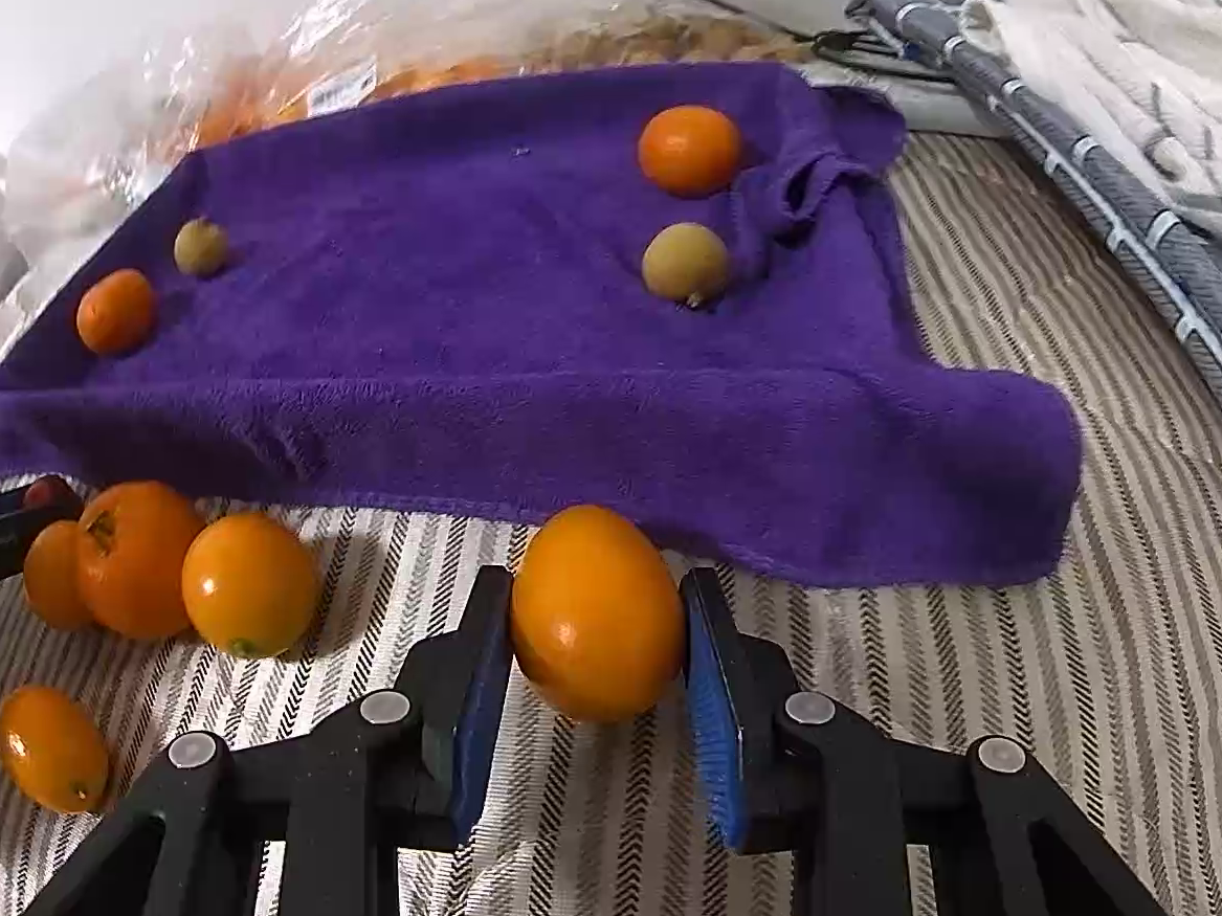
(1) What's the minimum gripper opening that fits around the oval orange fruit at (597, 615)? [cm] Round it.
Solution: Somewhere near 3 centimeters.
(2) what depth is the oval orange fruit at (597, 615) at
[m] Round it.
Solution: Around 0.10 meters.
